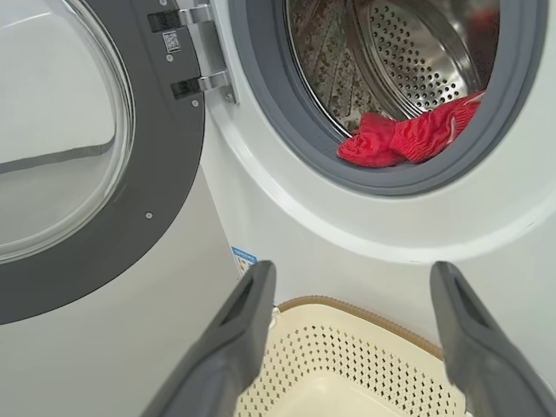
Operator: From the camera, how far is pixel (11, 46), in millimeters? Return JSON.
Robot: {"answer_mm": 383}
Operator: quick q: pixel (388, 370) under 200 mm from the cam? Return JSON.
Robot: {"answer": false}
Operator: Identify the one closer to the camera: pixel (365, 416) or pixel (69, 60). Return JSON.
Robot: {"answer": "pixel (69, 60)"}
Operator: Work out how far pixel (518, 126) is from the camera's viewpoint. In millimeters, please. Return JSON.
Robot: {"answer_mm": 290}
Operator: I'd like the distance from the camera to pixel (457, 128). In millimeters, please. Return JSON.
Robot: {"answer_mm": 401}
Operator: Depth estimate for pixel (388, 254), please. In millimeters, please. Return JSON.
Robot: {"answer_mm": 450}
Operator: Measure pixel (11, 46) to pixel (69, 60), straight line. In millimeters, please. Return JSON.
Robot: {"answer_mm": 46}
